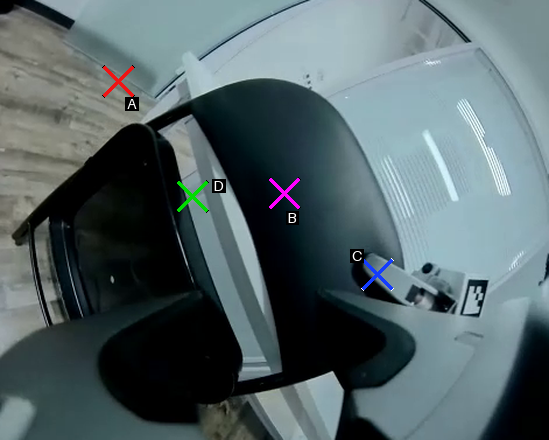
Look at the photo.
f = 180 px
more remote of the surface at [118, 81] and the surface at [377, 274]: the surface at [118, 81]
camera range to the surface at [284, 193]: 21.7 cm
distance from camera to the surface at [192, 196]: 93.7 cm
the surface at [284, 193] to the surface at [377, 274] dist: 14.6 cm
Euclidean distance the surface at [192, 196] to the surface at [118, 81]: 112.6 cm
